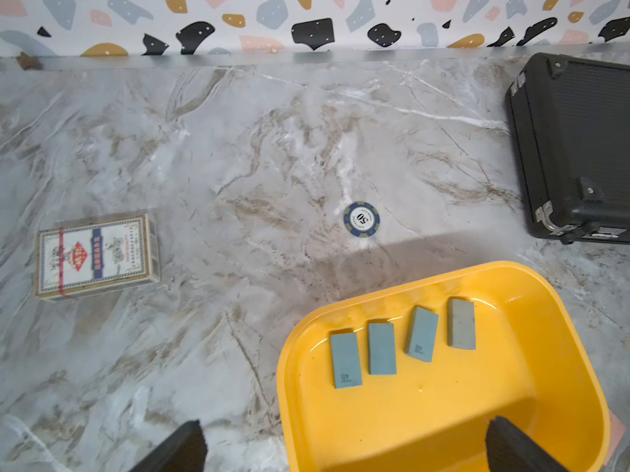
Pretend the robot grabs the yellow storage box at (x=407, y=429) and brings it to the card pack. Does the gripper carry it left or right in the frame?
left
In the image, is the yellow storage box at (x=407, y=429) up or down from the card pack?
down
